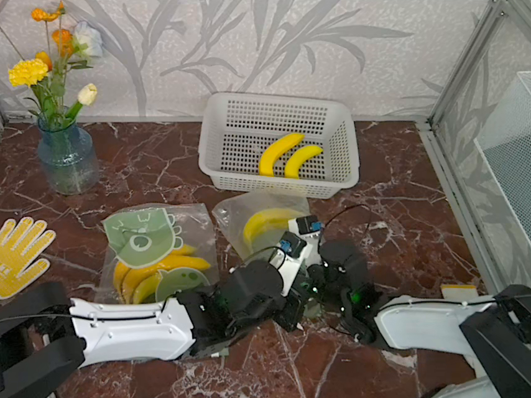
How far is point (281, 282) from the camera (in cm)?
62.5
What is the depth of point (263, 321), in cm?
68.1
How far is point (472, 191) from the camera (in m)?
1.136
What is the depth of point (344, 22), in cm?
105.5
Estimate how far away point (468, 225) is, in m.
1.079
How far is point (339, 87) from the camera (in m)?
1.205
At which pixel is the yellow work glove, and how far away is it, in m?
(12, 262), 0.958 m
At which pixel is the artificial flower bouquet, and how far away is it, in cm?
(45, 74), 88.1 cm
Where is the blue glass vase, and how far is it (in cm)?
(67, 158), 100.2 cm
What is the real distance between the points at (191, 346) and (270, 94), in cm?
77.8
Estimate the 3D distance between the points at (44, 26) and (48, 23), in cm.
1.0
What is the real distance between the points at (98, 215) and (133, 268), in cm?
18.9
